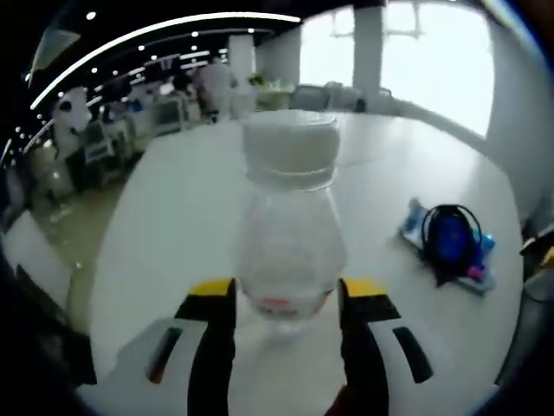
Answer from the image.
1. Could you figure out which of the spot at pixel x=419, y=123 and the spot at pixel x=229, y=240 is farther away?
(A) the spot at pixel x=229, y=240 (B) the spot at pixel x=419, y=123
B
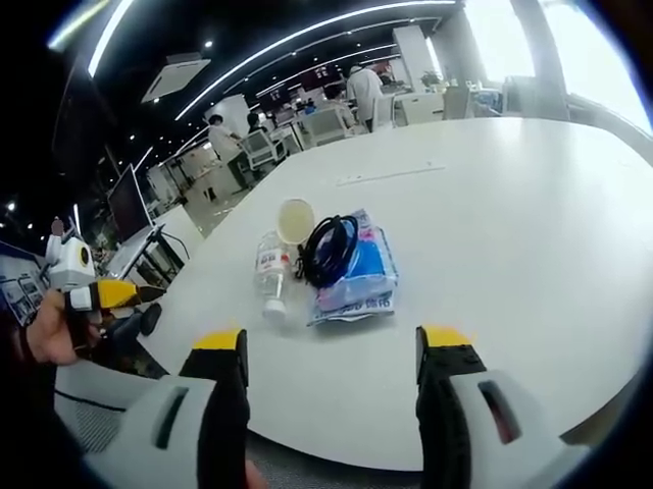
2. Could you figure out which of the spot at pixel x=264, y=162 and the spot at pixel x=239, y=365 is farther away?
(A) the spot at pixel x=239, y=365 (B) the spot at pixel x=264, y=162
B
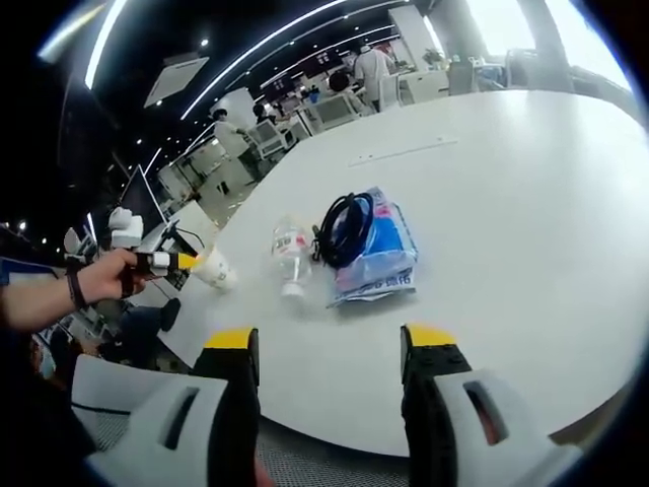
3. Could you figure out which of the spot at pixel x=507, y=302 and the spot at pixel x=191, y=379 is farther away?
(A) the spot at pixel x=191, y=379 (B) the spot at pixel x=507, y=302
B
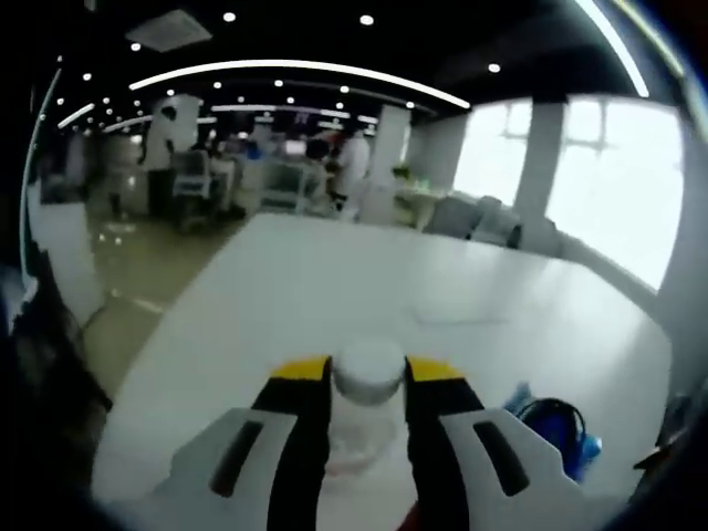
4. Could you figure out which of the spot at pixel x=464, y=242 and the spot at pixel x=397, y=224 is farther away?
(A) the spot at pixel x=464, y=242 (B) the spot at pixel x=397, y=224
B
